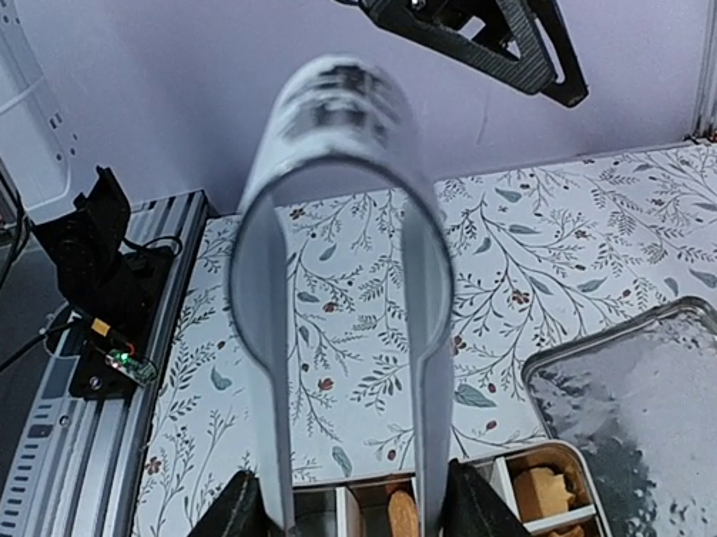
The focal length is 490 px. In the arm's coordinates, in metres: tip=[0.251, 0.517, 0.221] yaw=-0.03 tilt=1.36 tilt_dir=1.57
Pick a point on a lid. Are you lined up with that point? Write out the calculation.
Lid: at (683, 428)
Going straight down, the gripper lands: below the picture
Error right in the picture ~ 0.204 m
Error up in the picture ~ 0.085 m
Picture right, in the arm's axes = (cos(yaw), sin(yaw)) = (cos(-0.03), sin(-0.03)) = (1.000, -0.030)
Picture up, in the arm's axes = (-sin(yaw), cos(yaw)) = (0.030, 1.000)
Move = error right * picture right + error up * picture up = 0.204 * (1.000, -0.030) + 0.085 * (0.030, 1.000) = (0.207, 0.079) m
New position = tip + move = (0.251, 0.517) + (0.207, 0.079) = (0.458, 0.596) m
Length of the move = sqrt(0.207**2 + 0.079**2) = 0.222 m
Lined up (within 0.02 m)? 0.222 >= 0.02, so no
